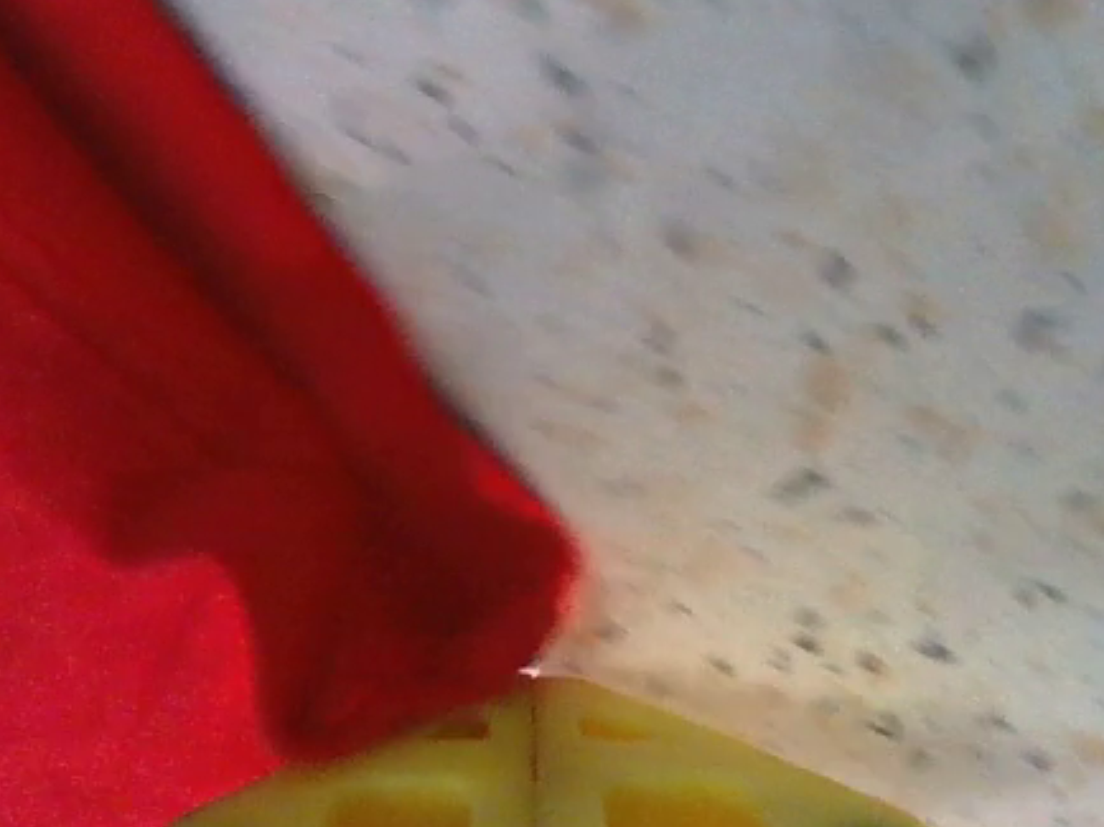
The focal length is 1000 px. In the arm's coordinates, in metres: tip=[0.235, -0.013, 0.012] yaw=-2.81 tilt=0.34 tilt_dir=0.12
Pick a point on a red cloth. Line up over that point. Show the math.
Red cloth: pixel (57, 393)
Where the gripper would land: (548, 704)
Gap right in the image ~ -0.051 m
Gap up in the image ~ 0.027 m
Image right, in the arm's axes = (cos(yaw), sin(yaw)) = (cos(-2.81), sin(-2.81)) = (-0.946, -0.326)
Image up, in the arm's axes = (-sin(yaw), cos(yaw)) = (0.326, -0.946)
Move = gap right * image right + gap up * image up = -0.051 * (-0.946, -0.326) + 0.027 * (0.326, -0.946) = (0.057, -0.009) m
Target = tip + move = (0.235, -0.013) + (0.057, -0.009) = (0.292, -0.022) m
Distance to move = sqrt(0.057**2 + (-0.009)**2) = 0.058 m
Already lined up (within 0.02 m)? 0.058 >= 0.02, so no
